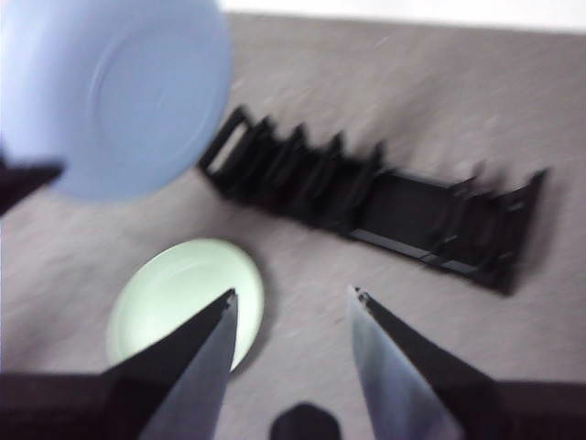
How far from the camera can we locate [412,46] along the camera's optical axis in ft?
2.19

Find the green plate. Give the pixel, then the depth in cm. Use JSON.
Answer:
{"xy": [184, 297], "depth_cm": 54.4}

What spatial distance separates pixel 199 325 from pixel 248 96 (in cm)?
66.3

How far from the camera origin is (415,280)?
473 mm

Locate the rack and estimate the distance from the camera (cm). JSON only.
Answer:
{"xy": [366, 192], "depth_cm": 53.4}

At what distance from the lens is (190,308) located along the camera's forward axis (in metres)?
0.53

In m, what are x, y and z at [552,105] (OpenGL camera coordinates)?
(0.328, 0.147, -0.539)

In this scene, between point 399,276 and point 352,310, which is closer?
point 352,310

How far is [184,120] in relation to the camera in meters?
0.33

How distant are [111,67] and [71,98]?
33mm

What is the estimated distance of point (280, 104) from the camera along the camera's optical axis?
68.5 cm

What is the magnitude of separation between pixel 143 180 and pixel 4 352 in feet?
1.45

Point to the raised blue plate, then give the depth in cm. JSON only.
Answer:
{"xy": [114, 92], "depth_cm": 28.5}

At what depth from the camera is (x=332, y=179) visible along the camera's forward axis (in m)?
0.56

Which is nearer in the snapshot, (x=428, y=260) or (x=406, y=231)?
(x=428, y=260)

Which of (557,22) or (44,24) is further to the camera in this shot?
(557,22)

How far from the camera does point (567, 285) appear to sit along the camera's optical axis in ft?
1.40

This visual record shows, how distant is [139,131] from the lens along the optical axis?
12.21 inches

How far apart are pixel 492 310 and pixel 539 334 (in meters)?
0.05

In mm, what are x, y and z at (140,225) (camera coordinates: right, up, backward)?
(-244, -10, -632)
